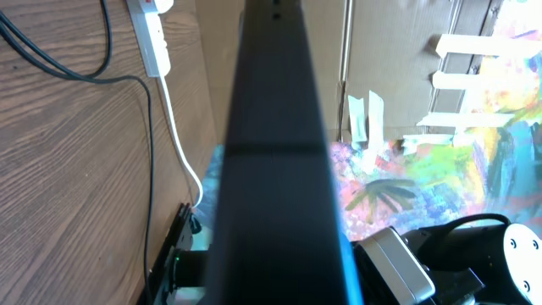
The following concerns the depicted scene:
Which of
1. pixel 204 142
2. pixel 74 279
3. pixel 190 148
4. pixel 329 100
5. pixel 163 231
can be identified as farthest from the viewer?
pixel 329 100

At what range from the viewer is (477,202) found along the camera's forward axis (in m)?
1.125

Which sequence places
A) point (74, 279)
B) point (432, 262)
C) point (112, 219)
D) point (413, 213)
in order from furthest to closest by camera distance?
point (413, 213)
point (112, 219)
point (74, 279)
point (432, 262)

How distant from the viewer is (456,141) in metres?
0.990

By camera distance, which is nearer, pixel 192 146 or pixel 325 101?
pixel 192 146

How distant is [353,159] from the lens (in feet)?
3.341

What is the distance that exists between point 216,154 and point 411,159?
28.13 inches

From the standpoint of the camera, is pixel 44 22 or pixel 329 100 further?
pixel 329 100

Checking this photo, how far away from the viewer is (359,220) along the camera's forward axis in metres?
1.145

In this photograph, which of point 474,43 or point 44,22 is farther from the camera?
point 474,43

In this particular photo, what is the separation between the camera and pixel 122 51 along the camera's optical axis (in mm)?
397

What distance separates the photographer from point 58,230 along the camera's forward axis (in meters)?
0.273

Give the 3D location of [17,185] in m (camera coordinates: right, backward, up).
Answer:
(-0.218, -0.234, -0.028)

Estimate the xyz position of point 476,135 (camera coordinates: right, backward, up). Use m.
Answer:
(0.736, -0.980, 0.062)

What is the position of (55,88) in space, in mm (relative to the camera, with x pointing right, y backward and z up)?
(-220, -276, 66)

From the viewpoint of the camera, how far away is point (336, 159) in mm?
1016

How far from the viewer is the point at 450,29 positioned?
81.4cm

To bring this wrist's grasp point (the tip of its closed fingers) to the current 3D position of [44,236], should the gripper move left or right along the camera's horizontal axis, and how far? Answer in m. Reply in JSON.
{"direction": "left", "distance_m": 0.214}

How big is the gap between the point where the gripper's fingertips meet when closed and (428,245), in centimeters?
20.8

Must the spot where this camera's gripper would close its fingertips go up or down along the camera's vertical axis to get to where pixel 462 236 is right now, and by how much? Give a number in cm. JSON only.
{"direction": "down", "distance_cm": 3.3}

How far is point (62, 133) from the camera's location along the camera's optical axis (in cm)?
28.3

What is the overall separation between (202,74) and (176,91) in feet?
0.760

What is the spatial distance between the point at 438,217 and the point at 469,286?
1176 mm

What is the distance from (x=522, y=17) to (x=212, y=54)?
920 millimetres

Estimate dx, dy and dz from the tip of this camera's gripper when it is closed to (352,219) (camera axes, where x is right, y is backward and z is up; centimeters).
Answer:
(33.8, -104.8, -24.4)

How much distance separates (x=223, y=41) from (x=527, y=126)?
3.568 feet

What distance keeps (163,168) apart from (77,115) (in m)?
0.231
